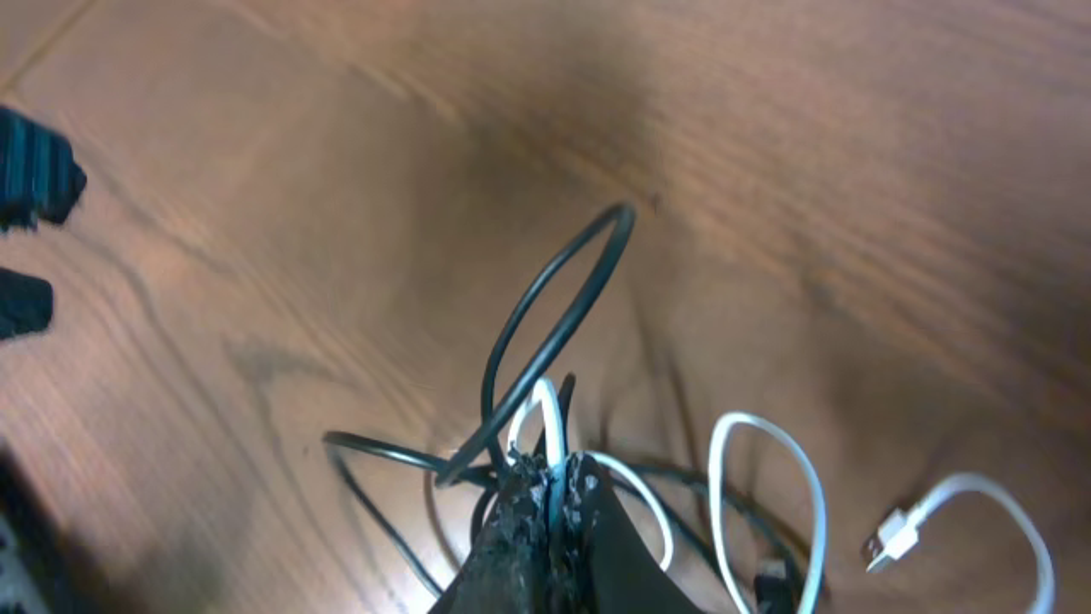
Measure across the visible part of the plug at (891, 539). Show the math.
Actual size ≈ 3.0 cm
Opposite edges: (866, 565), (914, 517)
Size in pixels = √((914 − 866)² + (565 − 517)²) = 68 px
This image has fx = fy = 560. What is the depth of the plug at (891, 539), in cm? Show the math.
Distance = focal length × actual size ÷ size in pixels = 560 × 3.0 ÷ 68 = 24.7 cm
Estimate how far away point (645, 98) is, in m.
0.357
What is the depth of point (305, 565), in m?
0.312
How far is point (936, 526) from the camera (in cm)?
24.1
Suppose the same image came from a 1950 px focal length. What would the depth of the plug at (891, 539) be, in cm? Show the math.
Distance = focal length × actual size ÷ size in pixels = 1950 × 3.0 ÷ 68 = 86.0 cm
